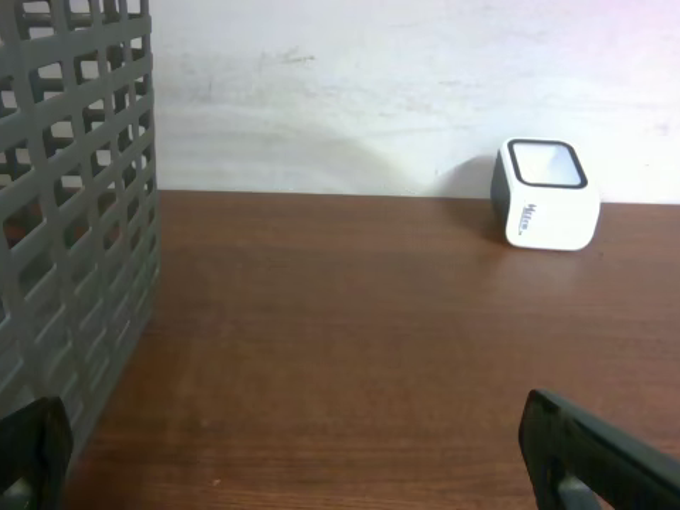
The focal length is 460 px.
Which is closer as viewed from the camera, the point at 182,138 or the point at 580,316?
the point at 580,316

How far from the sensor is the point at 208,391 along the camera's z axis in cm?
31.2

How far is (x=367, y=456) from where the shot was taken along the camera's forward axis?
280mm

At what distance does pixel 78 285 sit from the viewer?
22.8 cm

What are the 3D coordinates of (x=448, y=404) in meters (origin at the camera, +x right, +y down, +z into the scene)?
(0.073, 0.102, 0.322)

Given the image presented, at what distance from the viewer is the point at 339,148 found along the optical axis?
1.957 ft

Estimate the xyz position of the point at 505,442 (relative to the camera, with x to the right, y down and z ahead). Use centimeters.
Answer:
(10.3, 11.8, 29.8)

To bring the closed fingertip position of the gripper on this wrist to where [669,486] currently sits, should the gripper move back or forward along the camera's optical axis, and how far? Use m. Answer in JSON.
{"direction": "back", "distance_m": 0.030}

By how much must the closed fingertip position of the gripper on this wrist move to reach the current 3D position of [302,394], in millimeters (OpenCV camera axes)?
(-17, 63, 224)

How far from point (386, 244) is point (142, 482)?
33.9 cm

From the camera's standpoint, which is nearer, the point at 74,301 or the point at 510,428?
the point at 74,301

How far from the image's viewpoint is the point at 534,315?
41.9 centimetres

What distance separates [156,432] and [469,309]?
0.28 metres

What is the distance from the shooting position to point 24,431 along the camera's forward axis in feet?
0.25

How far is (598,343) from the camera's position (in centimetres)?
39.1

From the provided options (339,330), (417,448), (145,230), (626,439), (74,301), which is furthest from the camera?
(339,330)

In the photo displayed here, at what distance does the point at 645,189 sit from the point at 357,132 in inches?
15.05

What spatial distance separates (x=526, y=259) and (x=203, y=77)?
0.43 m

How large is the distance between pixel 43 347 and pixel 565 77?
590 millimetres

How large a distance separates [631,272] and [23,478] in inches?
21.50

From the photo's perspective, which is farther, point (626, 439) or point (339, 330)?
point (339, 330)

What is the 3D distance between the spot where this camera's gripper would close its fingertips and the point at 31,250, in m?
0.15

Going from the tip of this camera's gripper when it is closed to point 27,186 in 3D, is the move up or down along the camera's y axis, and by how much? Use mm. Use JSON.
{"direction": "up", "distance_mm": 61}

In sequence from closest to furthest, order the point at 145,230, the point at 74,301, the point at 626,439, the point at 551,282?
the point at 626,439
the point at 74,301
the point at 145,230
the point at 551,282

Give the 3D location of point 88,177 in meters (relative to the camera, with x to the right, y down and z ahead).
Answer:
(-0.130, -0.040, 0.227)

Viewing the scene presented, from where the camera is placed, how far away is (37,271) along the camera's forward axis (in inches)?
7.92

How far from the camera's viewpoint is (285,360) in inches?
13.58
